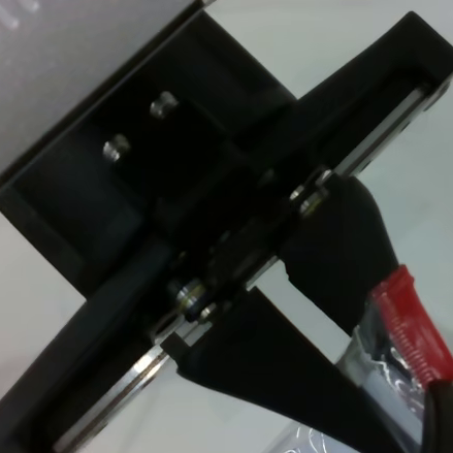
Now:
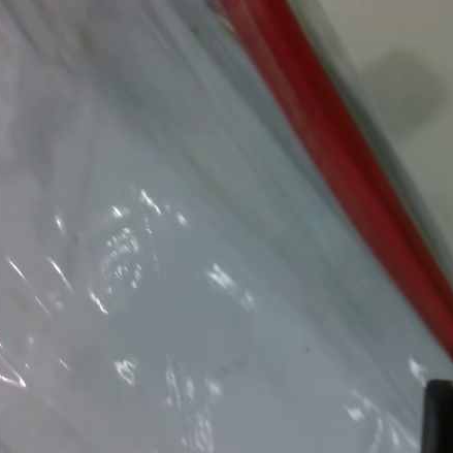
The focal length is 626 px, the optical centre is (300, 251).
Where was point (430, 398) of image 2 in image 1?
on the gripper
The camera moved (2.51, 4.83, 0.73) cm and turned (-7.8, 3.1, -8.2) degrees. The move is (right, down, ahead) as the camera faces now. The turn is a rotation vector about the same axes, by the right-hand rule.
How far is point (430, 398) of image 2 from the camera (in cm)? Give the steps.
Match in image 1: it moves with the camera, so can't triangulate
Depth by eye ≈ 11.6 cm
